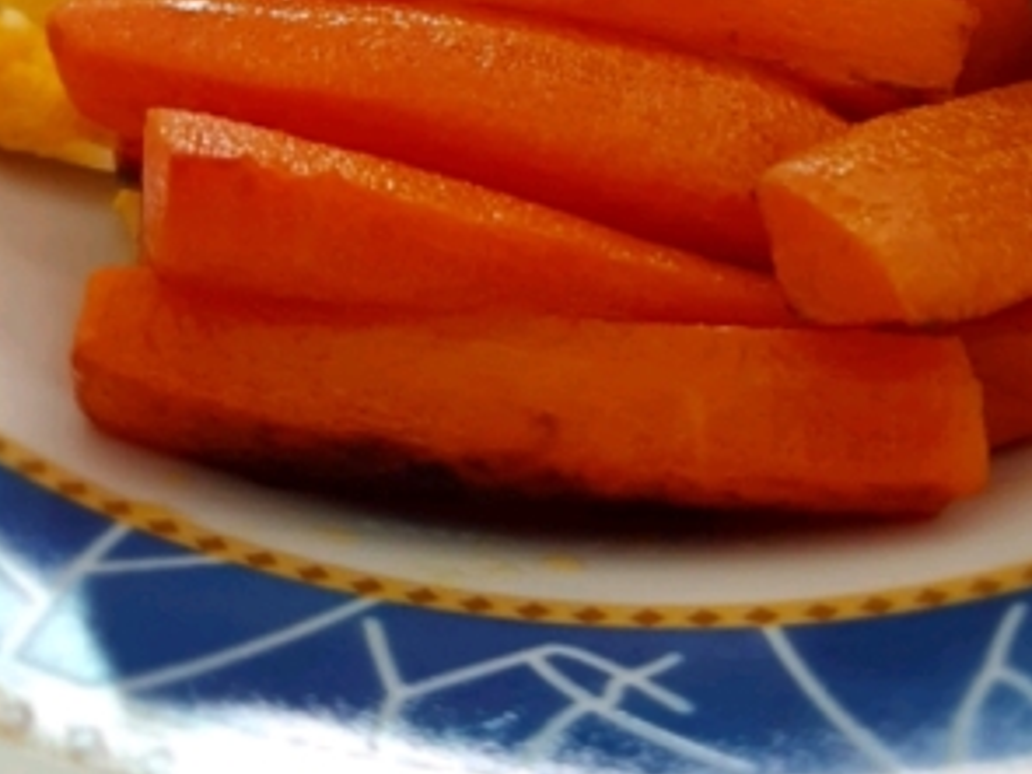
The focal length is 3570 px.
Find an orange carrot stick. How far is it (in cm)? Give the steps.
Pixel: (533, 404)
Endpoints: (71, 369), (981, 439)
Span in pixels = sqrt((981 - 71)**2 + (439 - 369)**2) = 913 px
Real span ~ 7.0 cm
Depth = focal length * real span / span in pixels = 3570 * 7.0 / 913 = 27.4 cm
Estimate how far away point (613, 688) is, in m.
0.24
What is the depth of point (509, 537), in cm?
27.1
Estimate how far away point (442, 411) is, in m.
0.27
